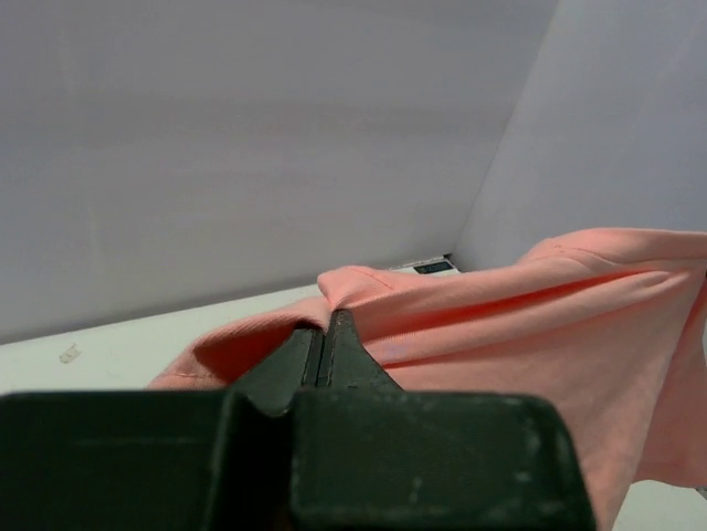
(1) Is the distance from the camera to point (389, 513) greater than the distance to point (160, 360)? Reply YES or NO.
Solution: NO.
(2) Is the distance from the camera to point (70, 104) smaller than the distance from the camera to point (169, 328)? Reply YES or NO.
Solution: YES.
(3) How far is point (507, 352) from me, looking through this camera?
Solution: 19.0 centimetres.
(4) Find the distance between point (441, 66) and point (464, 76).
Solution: 6.8 centimetres.
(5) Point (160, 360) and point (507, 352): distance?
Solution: 63.4 centimetres.
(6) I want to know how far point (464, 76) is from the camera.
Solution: 81.7 centimetres.
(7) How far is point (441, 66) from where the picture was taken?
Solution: 77.5 centimetres.
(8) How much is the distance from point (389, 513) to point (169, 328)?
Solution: 79.1 centimetres.
